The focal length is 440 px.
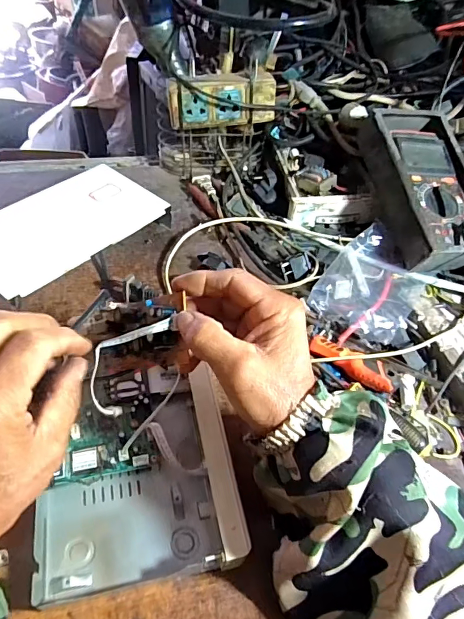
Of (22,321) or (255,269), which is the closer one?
(22,321)

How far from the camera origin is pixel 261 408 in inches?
10.70

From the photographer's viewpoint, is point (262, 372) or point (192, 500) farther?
point (192, 500)

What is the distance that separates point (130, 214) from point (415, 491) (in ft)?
1.370

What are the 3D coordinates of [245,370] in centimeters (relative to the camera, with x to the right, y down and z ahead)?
(0.8, 3.7, 26.8)

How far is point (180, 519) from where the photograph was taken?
34.2cm

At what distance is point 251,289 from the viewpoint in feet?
0.968

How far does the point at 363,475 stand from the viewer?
0.253 metres

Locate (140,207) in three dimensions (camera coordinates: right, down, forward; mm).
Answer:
(-111, -123, 536)

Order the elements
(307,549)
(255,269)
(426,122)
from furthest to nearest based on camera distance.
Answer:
(426,122) → (255,269) → (307,549)

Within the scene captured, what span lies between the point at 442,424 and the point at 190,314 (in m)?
0.285

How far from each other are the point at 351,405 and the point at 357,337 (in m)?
0.193

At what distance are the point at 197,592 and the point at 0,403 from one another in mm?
202

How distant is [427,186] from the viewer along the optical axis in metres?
0.530

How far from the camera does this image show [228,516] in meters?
0.312

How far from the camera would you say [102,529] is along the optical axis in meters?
0.331

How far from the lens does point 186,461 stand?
373 mm

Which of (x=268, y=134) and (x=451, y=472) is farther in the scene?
(x=268, y=134)

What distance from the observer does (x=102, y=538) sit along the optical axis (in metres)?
0.328

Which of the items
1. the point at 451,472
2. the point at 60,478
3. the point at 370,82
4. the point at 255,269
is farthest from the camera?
the point at 370,82

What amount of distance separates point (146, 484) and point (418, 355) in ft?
1.007

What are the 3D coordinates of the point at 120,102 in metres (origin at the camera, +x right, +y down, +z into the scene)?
(-0.404, -0.750, 1.615)

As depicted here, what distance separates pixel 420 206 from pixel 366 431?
0.321 m
